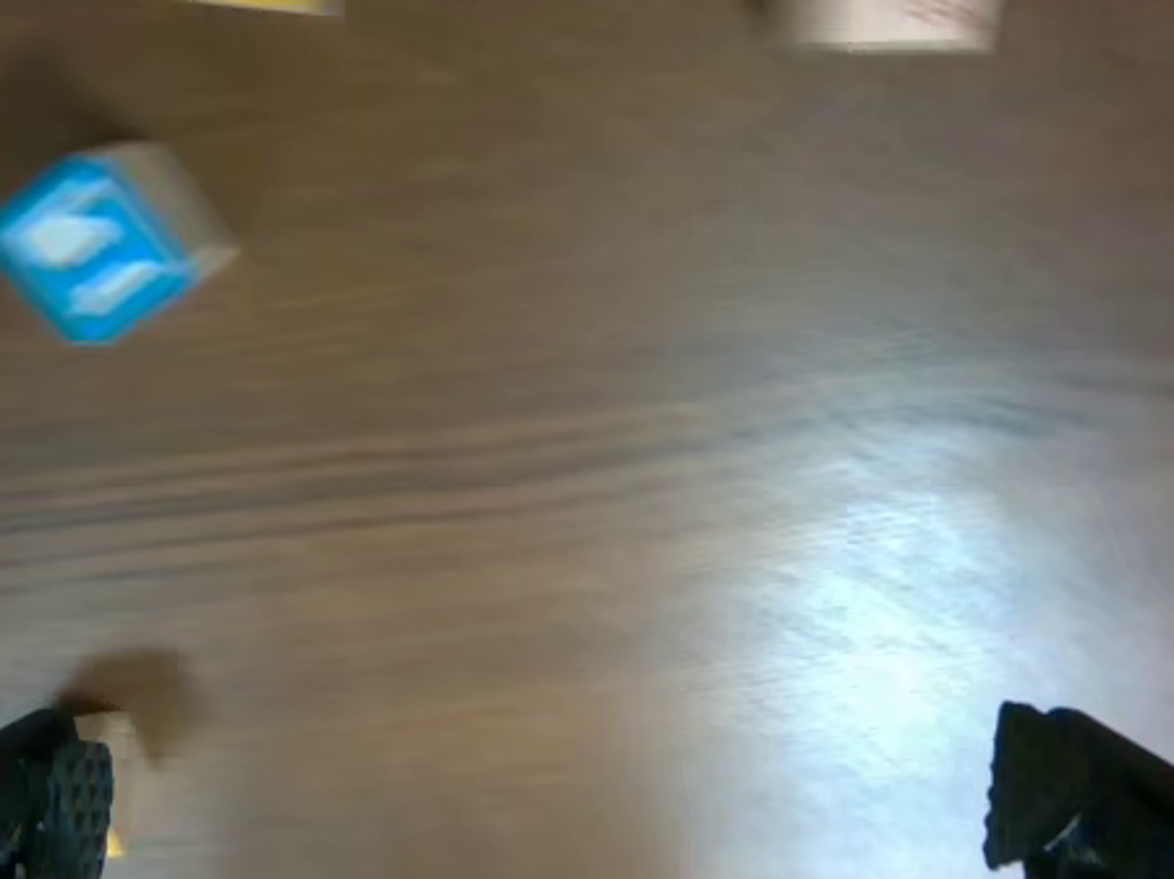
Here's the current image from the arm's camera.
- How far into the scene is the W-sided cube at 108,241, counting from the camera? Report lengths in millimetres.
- It's roughly 174 mm from the lens.
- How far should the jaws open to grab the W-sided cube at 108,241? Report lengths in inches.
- Maybe 1.7 in.
